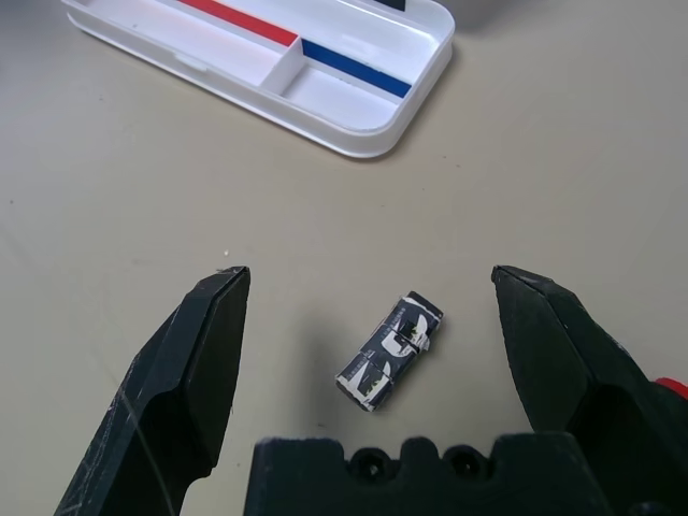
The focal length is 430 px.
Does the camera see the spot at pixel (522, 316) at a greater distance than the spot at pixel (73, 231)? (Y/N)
N
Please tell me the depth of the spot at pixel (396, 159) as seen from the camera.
That's 0.184 m.
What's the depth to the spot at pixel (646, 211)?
Estimated at 0.169 m.
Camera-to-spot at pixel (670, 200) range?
Close to 0.170 m.
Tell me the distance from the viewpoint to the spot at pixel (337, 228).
Somewhere near 0.174 m.
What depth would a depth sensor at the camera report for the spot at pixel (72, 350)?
Looks like 0.159 m.
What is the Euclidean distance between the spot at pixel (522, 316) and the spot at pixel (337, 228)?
About 0.088 m, straight-line.
